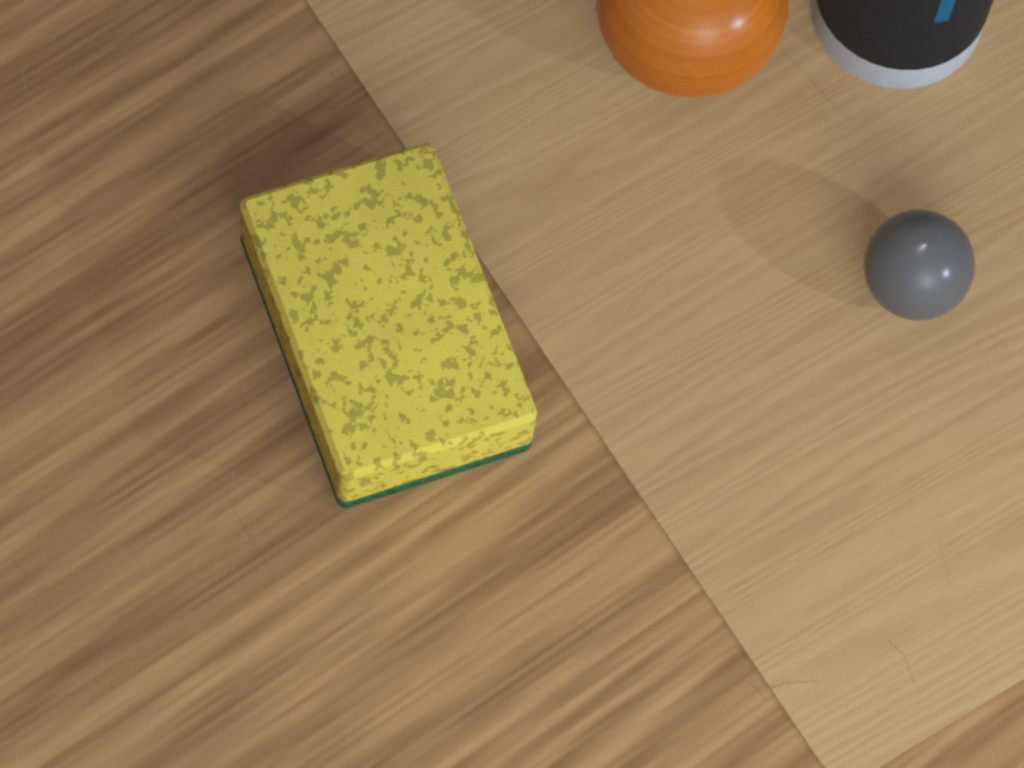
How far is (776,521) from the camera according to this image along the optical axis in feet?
4.583

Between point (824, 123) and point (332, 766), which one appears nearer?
point (332, 766)

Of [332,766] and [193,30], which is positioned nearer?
[332,766]

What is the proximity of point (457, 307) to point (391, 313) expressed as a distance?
0.023 m

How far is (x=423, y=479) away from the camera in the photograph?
54.69 inches

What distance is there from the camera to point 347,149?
1.440 meters

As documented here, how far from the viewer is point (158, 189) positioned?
1.430 metres

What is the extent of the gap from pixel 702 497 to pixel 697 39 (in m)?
0.158

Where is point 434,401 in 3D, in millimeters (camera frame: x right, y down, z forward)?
(-26, 6, 1372)

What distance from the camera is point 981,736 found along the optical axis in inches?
54.10

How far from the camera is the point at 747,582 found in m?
1.388

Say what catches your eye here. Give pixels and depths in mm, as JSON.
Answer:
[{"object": "sponge", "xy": [386, 325], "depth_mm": 1381}]

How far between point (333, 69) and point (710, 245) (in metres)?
0.149

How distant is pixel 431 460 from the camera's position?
137.3 cm

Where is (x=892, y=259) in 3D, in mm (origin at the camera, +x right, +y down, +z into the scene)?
(131, -43, 1398)

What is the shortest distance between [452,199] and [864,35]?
159 millimetres

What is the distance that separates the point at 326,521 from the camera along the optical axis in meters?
1.389
